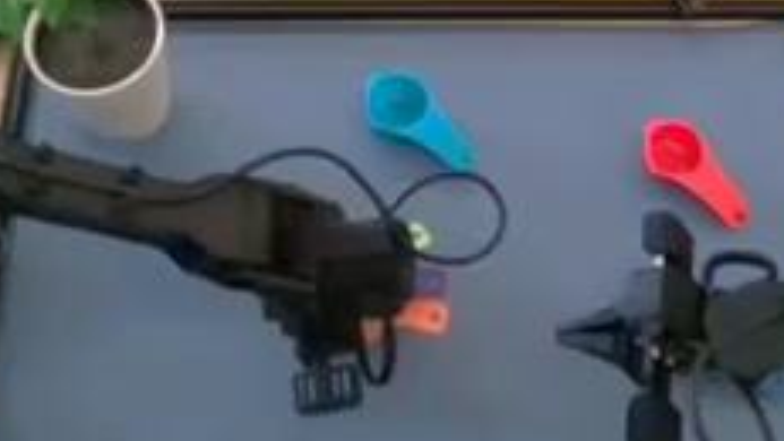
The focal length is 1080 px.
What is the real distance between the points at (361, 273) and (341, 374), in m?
0.12
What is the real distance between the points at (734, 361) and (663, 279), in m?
0.09
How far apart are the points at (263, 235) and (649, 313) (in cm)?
27.4
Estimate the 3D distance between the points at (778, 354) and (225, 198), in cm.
38.3
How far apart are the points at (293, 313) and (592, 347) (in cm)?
23.5
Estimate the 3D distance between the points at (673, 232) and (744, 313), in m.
0.14
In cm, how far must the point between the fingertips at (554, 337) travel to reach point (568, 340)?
1.8
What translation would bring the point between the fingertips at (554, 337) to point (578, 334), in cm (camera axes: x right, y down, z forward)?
1.7, -0.4, -0.8
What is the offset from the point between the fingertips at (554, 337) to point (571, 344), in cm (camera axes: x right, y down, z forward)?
1.0, 0.2, -1.9
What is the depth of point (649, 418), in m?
0.76
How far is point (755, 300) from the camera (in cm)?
69.4
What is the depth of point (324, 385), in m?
0.89
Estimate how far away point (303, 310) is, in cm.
86.0
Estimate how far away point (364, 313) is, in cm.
89.1
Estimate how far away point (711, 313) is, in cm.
77.1
